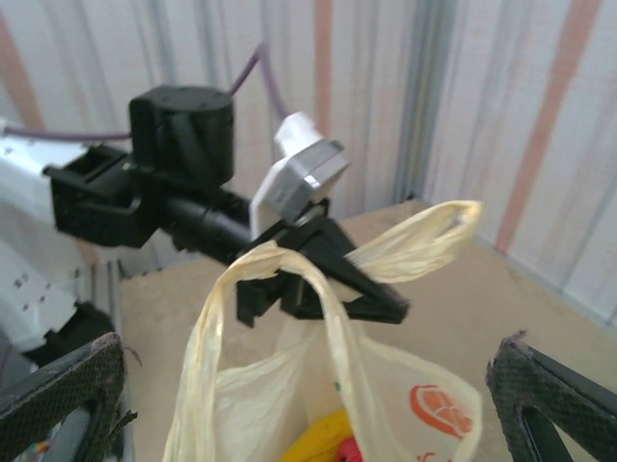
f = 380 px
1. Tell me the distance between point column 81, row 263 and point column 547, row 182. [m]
0.907 m
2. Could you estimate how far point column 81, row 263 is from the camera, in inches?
30.0 in
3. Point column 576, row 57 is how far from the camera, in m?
0.591 m
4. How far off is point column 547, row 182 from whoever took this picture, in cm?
68.1 cm
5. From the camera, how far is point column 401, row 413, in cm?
31.9 cm
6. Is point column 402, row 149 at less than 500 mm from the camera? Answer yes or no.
no
